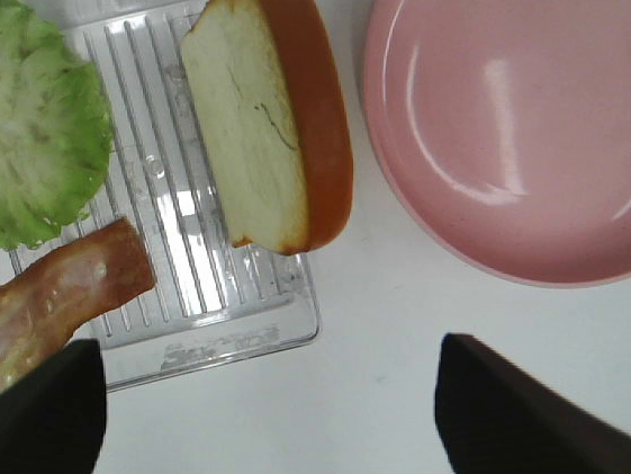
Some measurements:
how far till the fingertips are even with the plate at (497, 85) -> approx. 0.203 meters
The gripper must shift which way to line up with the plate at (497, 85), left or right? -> right
